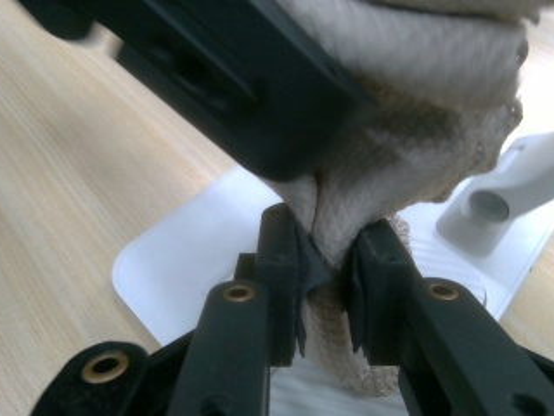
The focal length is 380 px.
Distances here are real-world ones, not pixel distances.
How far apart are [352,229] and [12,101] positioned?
8.86 inches

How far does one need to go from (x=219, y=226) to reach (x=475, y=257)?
100mm

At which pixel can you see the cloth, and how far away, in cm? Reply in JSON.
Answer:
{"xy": [404, 130], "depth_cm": 7.0}

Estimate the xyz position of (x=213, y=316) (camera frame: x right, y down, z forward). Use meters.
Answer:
(-0.010, 0.018, 0.062)

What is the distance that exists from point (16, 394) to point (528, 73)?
12.51 inches

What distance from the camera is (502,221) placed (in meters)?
0.126

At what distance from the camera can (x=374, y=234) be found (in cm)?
8.2

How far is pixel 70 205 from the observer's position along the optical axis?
177 mm

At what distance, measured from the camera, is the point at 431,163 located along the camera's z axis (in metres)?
0.071

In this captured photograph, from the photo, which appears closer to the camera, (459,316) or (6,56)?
(459,316)

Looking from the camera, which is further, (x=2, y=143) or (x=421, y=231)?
(x=2, y=143)

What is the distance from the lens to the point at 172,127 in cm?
20.7

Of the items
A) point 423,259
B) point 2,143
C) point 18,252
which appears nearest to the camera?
point 423,259

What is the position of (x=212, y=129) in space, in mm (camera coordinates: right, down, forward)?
(-11, -13, 64)

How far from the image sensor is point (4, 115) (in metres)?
0.212

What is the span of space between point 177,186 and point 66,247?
55 millimetres

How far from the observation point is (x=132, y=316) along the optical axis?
14.7 cm

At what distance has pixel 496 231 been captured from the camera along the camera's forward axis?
0.135 meters
